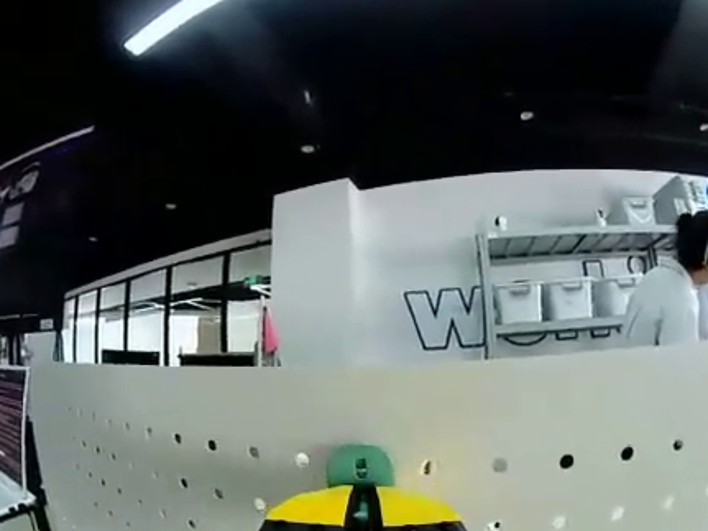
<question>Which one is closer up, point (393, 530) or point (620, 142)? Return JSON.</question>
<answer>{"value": "point (393, 530)"}</answer>
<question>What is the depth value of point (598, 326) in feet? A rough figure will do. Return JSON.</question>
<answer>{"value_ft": 5}</answer>
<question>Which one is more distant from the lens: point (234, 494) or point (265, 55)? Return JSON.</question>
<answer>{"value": "point (265, 55)"}</answer>
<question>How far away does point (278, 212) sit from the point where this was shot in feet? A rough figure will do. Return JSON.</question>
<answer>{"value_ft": 10}</answer>
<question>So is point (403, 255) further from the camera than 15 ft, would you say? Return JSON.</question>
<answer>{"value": false}</answer>
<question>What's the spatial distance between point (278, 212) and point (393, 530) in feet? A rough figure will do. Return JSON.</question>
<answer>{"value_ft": 10}</answer>
